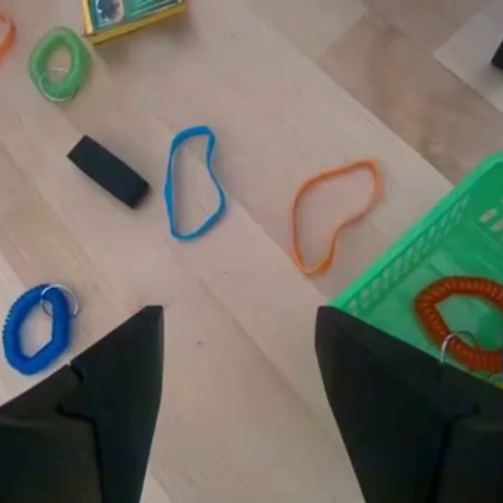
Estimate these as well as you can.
Vertical TCP aim correction toward the orange coil @ column 479, row 358 (wrist cam) = Down.
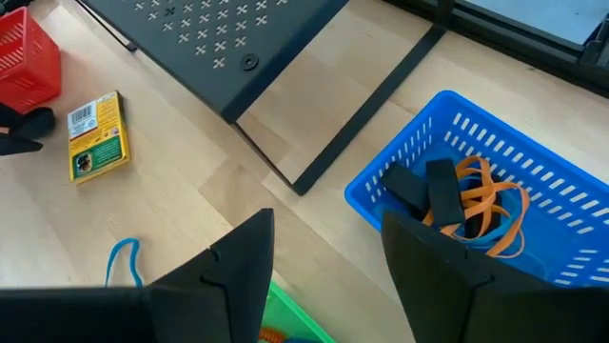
Vertical TCP aim correction toward the green basket @ column 286, row 318 (wrist cam) = Down.
